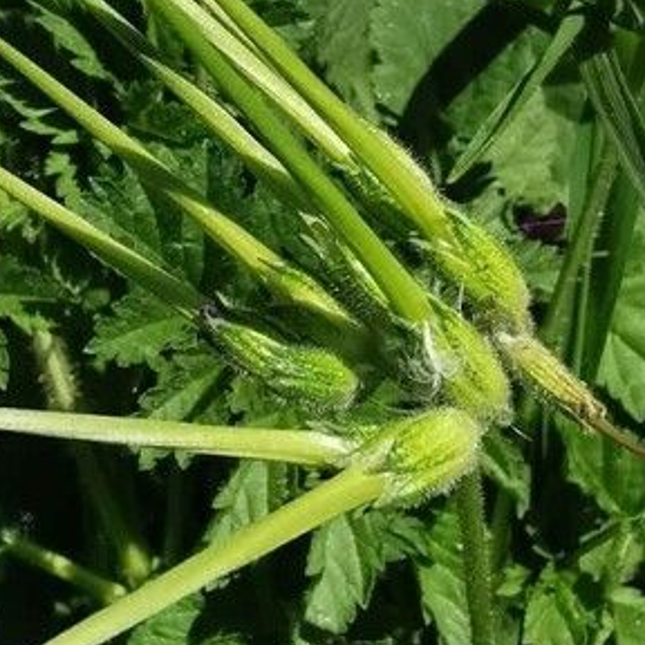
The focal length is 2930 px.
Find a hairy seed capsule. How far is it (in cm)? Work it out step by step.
Location: (285, 363)
Edges: (202, 323), (354, 399)
Apparent size = sqrt((354 - 202)^2 + (399 - 323)^2) = 170 px
Physical size ≈ 1.1 cm
Depth = focal length * physical size / apparent size = 2930 * 1.1 / 170 = 19.0 cm
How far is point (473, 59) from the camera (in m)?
0.25
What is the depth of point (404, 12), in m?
0.25
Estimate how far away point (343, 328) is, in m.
0.19
